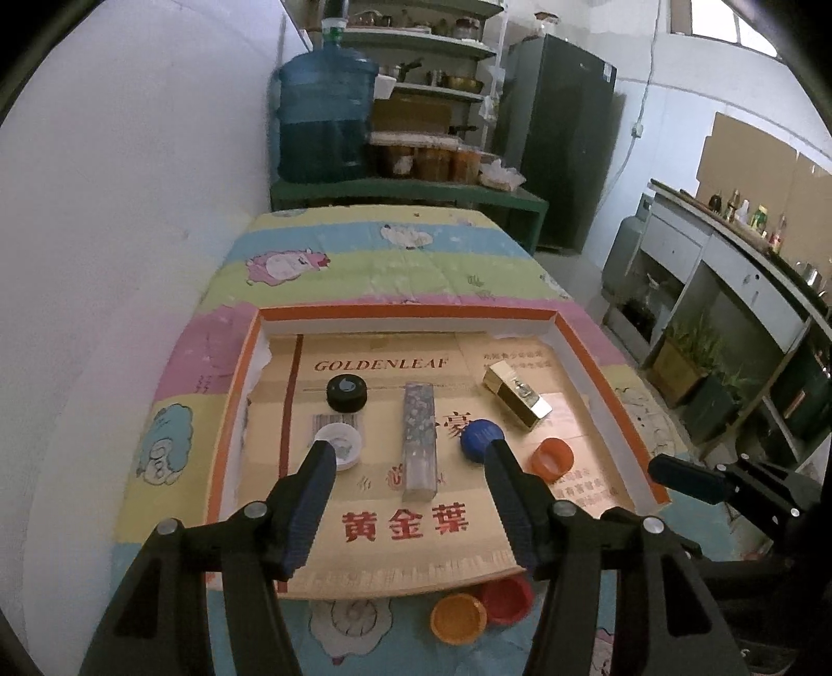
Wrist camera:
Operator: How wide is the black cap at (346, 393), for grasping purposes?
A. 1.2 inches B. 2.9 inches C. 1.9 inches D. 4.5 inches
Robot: A. 1.2 inches
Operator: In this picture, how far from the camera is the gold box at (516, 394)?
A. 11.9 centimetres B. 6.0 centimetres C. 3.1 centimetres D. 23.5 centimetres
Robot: D. 23.5 centimetres
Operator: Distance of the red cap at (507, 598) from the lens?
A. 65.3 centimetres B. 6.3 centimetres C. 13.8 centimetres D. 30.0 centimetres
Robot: C. 13.8 centimetres
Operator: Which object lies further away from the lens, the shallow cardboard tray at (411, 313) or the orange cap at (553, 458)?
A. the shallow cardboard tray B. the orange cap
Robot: A. the shallow cardboard tray
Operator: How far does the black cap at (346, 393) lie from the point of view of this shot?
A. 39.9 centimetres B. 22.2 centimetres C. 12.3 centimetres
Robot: B. 22.2 centimetres
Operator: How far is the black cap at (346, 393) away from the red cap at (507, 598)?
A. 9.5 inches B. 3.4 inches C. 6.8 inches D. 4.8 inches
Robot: C. 6.8 inches
